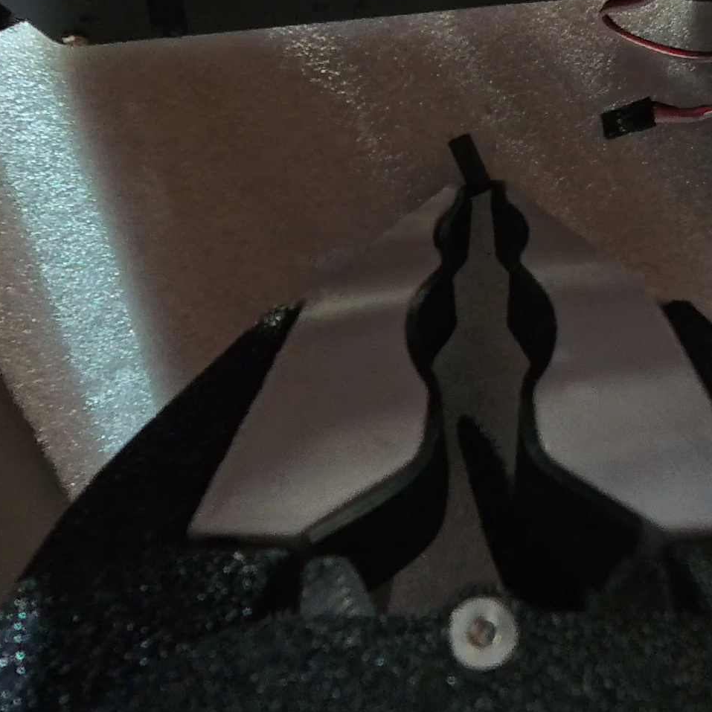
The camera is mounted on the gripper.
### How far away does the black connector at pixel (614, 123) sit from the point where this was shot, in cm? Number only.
14.6

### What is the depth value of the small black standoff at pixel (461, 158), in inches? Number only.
5.8

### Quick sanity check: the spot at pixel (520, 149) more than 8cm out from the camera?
Yes

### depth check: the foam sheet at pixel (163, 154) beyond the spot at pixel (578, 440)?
Yes

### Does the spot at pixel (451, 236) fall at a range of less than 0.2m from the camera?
Yes

